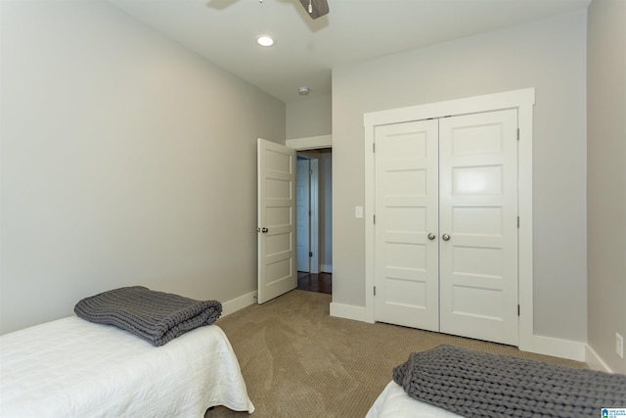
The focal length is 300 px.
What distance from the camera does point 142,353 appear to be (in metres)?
1.32

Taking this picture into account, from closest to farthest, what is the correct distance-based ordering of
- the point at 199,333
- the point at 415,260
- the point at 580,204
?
the point at 199,333 → the point at 580,204 → the point at 415,260

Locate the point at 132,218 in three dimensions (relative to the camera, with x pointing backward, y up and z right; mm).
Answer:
(-2346, -76, -1404)

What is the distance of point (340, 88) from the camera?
3.19 metres

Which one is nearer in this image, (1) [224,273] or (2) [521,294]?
(2) [521,294]

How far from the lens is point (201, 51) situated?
2.86 m

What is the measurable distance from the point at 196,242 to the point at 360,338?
1.77 m

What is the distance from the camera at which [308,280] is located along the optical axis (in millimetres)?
4863

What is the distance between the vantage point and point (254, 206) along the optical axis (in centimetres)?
368

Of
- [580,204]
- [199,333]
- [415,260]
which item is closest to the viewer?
[199,333]

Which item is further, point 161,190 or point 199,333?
point 161,190

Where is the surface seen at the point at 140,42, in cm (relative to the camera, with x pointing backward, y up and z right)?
(-240, 132, -137)

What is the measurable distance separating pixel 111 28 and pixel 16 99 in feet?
2.83

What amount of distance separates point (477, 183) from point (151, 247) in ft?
9.24

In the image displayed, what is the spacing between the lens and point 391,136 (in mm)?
2953

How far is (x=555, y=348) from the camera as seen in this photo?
237cm

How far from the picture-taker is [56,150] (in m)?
1.89

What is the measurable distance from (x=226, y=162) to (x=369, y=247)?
1761mm

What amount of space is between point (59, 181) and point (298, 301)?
2.67 metres

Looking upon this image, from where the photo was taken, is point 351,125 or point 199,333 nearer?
point 199,333

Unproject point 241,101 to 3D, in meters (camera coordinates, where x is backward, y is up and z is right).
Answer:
(-3.47, 1.24, -0.83)

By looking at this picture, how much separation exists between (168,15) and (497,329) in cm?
367

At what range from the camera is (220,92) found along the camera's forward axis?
125 inches
